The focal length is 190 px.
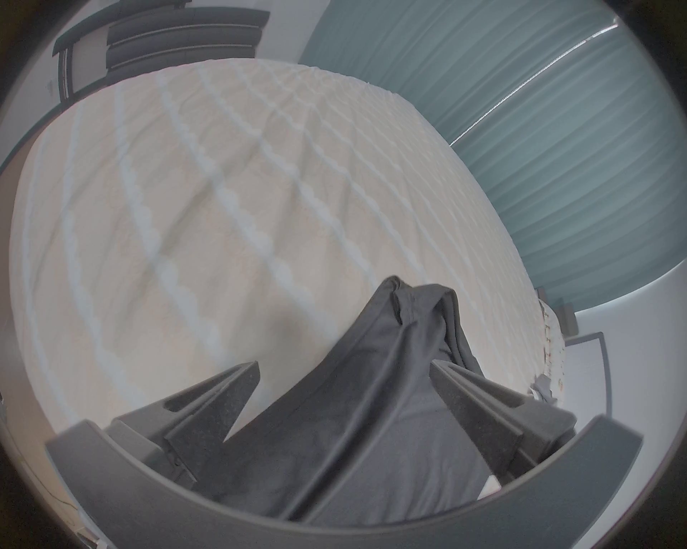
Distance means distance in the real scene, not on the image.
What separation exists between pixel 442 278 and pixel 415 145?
0.415 metres

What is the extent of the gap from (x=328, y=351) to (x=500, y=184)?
1.495 meters

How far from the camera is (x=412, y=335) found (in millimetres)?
190

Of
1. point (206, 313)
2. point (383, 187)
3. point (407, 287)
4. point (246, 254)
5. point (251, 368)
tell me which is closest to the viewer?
point (251, 368)

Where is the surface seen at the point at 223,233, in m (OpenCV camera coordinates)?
(-0.095, -0.032, 0.131)

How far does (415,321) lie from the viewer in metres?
0.199

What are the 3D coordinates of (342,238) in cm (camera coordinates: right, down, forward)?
(0.0, -3.6, 18.8)

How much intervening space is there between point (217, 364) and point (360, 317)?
12.1cm

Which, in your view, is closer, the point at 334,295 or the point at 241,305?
the point at 241,305

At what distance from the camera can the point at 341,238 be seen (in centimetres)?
18.7

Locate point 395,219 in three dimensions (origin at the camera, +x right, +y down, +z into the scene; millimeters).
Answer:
(73, -76, 247)

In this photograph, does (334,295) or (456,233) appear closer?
(334,295)

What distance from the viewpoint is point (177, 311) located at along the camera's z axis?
99 mm

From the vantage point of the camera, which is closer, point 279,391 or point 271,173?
point 279,391

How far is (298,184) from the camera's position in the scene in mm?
183

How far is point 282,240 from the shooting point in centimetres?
15.5

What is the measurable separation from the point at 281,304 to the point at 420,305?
14.4 centimetres

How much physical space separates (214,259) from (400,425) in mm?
228

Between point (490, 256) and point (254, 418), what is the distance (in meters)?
0.612

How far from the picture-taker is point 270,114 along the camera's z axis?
20.2 centimetres

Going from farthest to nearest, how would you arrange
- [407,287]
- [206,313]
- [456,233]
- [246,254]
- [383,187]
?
[456,233]
[383,187]
[407,287]
[246,254]
[206,313]

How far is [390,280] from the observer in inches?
7.95

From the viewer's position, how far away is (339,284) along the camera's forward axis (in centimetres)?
16.9
